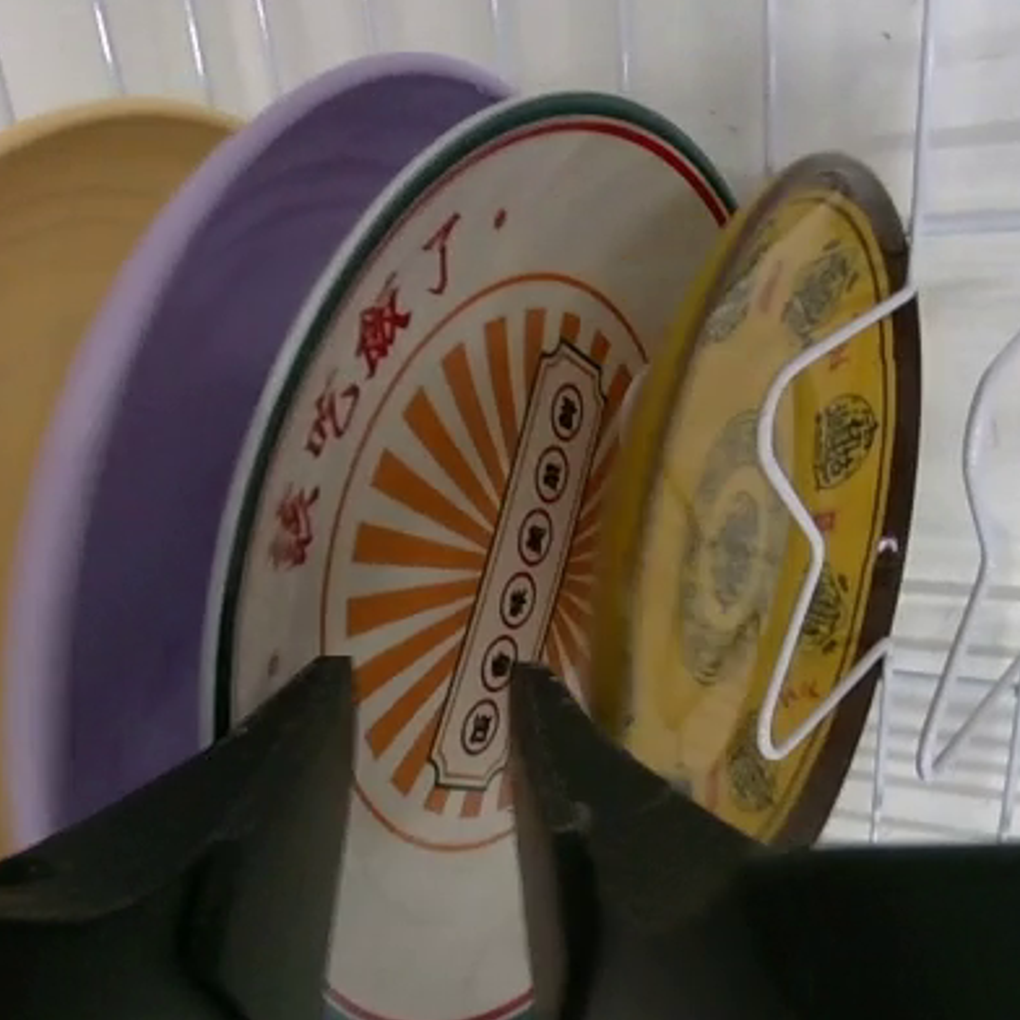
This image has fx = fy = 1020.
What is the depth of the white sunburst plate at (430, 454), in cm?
16.3
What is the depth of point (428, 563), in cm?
17.7
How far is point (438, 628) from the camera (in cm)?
18.2
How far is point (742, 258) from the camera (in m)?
0.165
